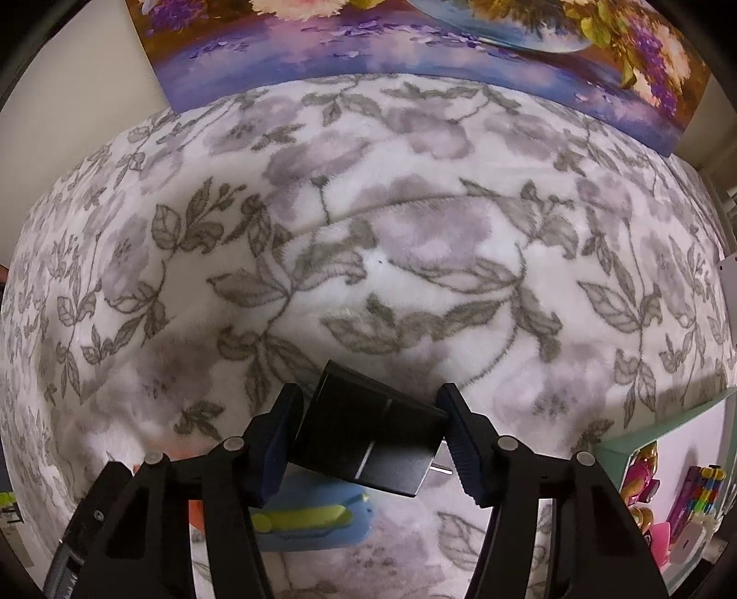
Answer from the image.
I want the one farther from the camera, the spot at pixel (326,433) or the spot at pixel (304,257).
The spot at pixel (304,257)
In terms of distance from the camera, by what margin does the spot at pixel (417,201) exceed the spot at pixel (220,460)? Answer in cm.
Approximately 7.8 cm
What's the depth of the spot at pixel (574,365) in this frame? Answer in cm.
Approximately 11.5 cm
